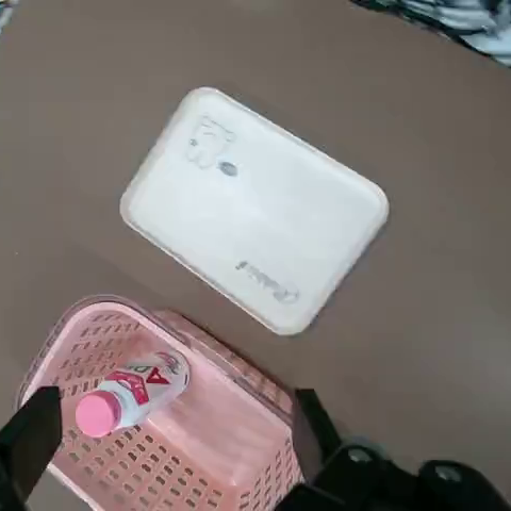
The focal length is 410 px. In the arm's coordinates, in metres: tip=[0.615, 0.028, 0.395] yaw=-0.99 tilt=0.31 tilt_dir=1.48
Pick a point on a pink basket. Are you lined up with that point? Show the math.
Pink basket: at (209, 468)
Going straight down, the gripper lands at: (273, 318)
Error right in the image: about -0.086 m
Error up in the image: about -0.199 m
Image right, in the arm's axes = (cos(yaw), sin(yaw)) = (cos(-0.99), sin(-0.99)) = (0.549, -0.836)
Image up, in the arm's axes = (-sin(yaw), cos(yaw)) = (0.836, 0.549)
Move = error right * image right + error up * image up = -0.086 * (0.549, -0.836) + (-0.199) * (0.836, 0.549) = (-0.214, -0.037) m
New position = tip + move = (0.615, 0.028) + (-0.214, -0.037) = (0.401, -0.009) m
Length of the move = sqrt((-0.214)^2 + (-0.037)^2) = 0.217 m
Lined up (within 0.02 m)? 0.217 >= 0.02, so no
